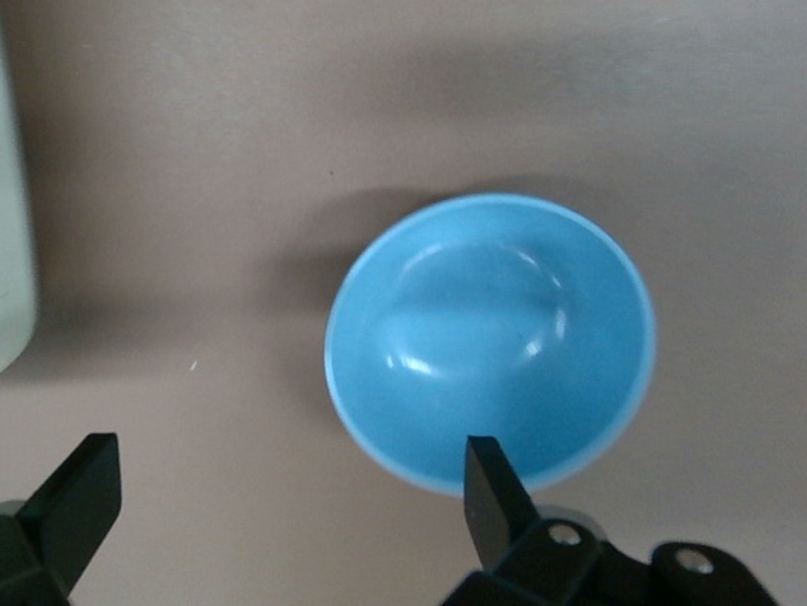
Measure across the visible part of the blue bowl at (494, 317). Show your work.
Real size ≈ 13.7 cm
Opposite edges: (326, 356), (655, 330)
Size in the image = √((655 − 326)² + (356 − 330)²) = 330 px
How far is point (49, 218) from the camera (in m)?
0.283
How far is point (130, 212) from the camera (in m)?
0.281
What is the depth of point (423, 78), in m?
0.263
